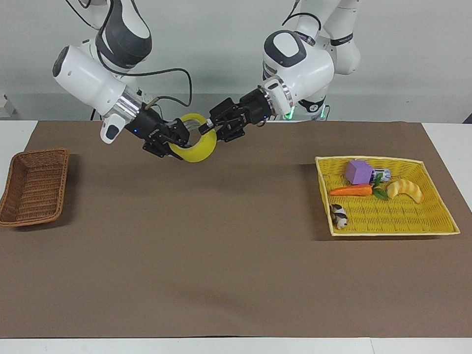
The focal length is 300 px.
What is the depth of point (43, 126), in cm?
121.6
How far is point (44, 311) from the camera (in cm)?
81.1
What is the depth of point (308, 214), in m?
0.998
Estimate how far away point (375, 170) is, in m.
1.028
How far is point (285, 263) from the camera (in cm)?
89.9
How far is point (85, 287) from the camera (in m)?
0.848
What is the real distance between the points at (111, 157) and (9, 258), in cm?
45.5
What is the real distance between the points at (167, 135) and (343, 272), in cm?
64.0
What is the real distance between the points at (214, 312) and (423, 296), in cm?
58.8
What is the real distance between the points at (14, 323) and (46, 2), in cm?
141.2
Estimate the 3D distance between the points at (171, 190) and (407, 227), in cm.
77.8
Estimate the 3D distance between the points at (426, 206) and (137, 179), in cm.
98.1
